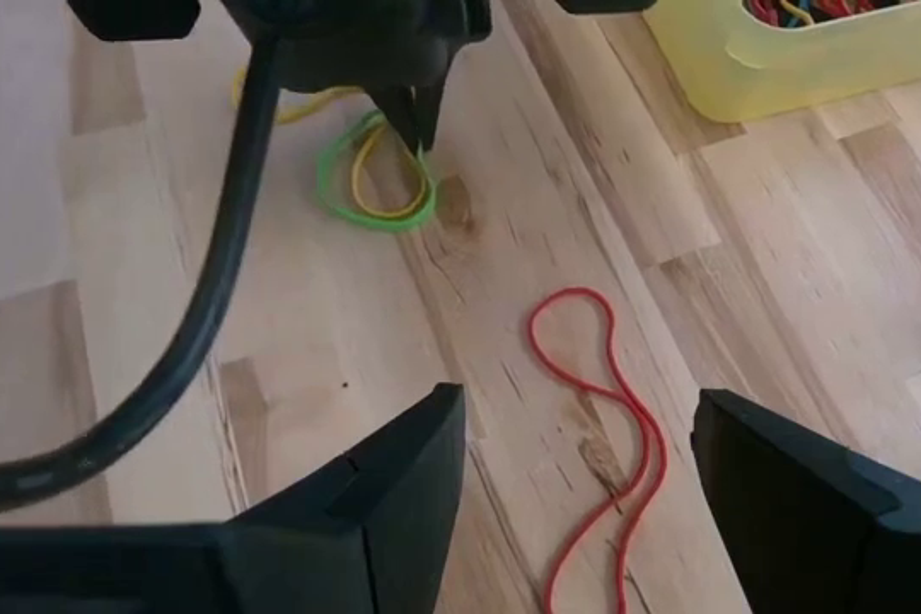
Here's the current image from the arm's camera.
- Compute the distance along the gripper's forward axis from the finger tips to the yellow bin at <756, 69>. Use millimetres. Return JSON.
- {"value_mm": 158}
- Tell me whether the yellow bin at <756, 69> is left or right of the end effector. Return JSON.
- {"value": "right"}
